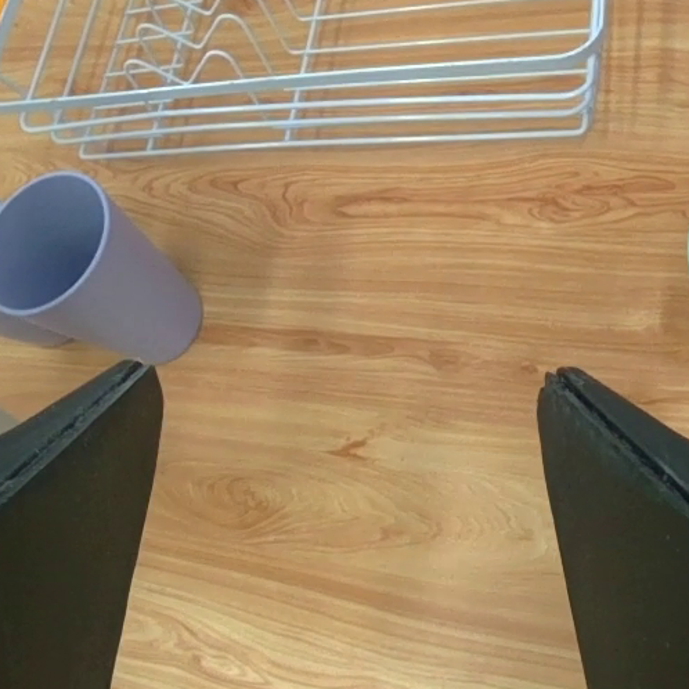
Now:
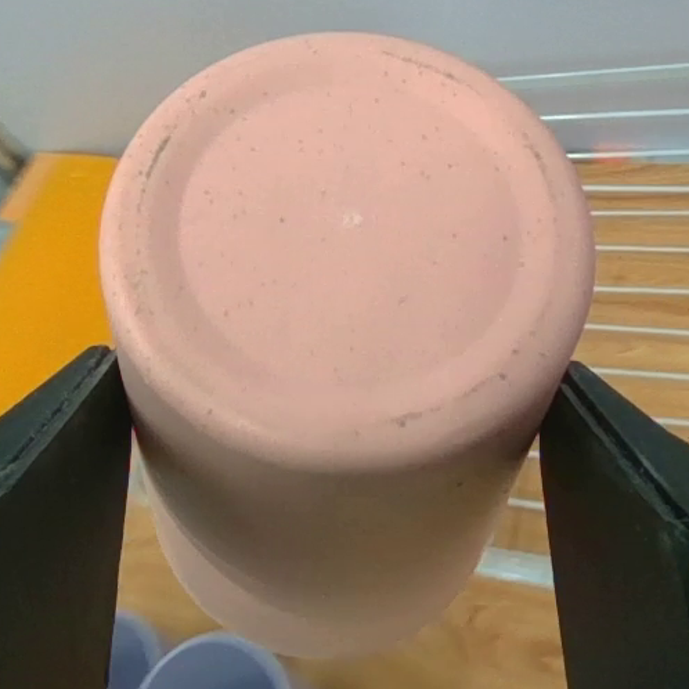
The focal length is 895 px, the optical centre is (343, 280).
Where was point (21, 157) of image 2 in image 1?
out of view
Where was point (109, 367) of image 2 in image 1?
on the gripper
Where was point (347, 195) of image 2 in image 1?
out of view
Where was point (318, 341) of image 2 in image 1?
out of view
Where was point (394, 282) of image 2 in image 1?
out of view
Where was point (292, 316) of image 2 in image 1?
out of view
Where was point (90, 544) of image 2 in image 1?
on the gripper
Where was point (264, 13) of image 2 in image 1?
out of view
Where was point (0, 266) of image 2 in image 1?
out of view
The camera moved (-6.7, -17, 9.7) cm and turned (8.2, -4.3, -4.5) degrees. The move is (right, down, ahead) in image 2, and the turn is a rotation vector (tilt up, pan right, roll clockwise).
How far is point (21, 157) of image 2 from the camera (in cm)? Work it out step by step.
Same point in image 1: out of view, so can't triangulate
Depth by eye ≈ 94.1 cm
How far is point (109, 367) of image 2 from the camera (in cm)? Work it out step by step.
Same point in image 1: it moves with the camera, so can't triangulate
Depth by eye ≈ 12.3 cm
